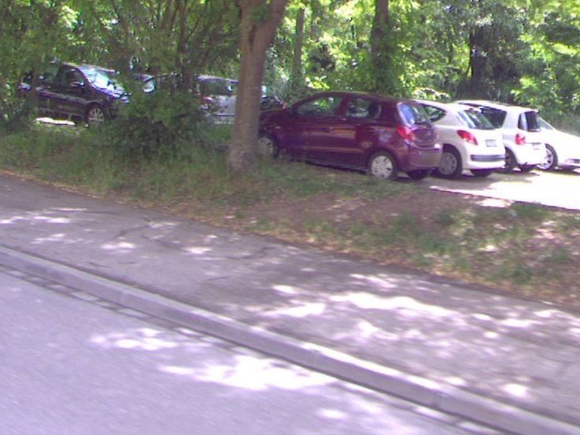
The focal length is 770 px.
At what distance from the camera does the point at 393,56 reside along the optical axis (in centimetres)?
2017

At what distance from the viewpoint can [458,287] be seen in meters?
7.58

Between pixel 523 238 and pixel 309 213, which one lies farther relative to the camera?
pixel 309 213

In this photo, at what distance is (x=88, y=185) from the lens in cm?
1224

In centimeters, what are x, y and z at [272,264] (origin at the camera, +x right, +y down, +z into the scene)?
(-15, 45, 802)

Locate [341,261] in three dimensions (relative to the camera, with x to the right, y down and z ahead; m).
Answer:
(0.57, 0.45, 8.44)

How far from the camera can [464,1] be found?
115 ft

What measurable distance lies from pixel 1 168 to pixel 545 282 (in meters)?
9.17

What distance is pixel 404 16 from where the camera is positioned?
20.8m

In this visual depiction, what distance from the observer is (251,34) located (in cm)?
1176

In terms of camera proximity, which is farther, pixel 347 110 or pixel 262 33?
pixel 347 110

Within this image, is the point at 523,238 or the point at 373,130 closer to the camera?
the point at 523,238

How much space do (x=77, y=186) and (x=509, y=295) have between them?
23.8 feet

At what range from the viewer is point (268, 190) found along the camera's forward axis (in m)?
11.6

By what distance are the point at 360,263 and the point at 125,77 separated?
20.7 feet

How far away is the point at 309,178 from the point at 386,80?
872 cm

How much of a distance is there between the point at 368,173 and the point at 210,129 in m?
3.51

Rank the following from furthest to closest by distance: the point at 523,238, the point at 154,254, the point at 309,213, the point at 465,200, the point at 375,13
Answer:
the point at 375,13 > the point at 465,200 > the point at 309,213 > the point at 523,238 > the point at 154,254

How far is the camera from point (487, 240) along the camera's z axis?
29.2ft

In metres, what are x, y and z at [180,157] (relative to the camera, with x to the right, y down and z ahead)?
(-1.76, -0.99, 13.36)

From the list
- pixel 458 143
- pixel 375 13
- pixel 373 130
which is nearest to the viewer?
pixel 373 130

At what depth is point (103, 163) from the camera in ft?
43.6

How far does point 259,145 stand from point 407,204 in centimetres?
301
